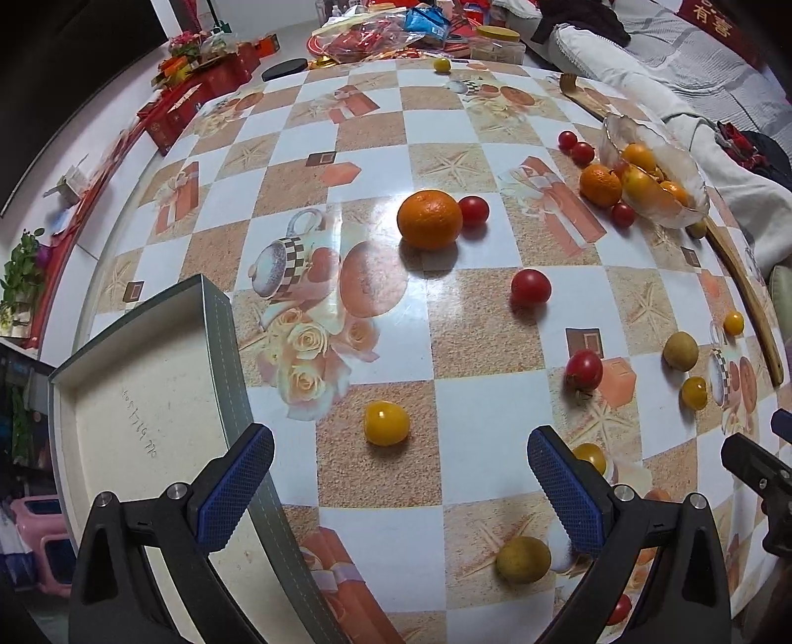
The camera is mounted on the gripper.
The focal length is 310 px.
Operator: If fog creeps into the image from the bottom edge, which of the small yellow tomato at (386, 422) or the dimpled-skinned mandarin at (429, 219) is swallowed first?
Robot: the small yellow tomato
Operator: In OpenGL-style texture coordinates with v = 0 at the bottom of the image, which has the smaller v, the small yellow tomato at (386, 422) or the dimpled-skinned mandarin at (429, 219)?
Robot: the small yellow tomato
